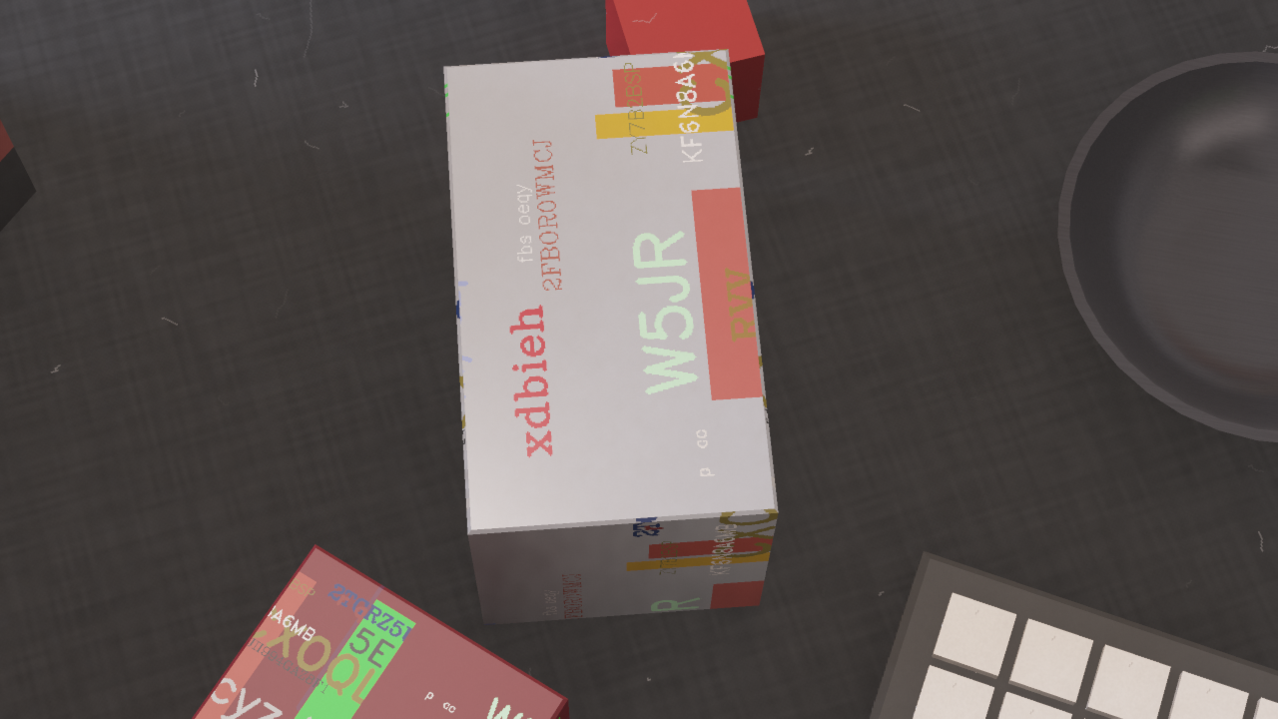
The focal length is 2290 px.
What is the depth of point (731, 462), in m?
0.50
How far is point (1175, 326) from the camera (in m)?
0.59
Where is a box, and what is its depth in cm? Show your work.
Pixel: (607, 338)
Edge pixels: (593, 57), (628, 614)
Span in pixels = sqrt((628 - 593)^2 + (614 - 57)^2) = 558 px
True span ≈ 13.5 cm
Depth = focal length * true span / span in pixels = 2290 * 13.5 / 558 = 55.4 cm
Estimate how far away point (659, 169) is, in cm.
53.2
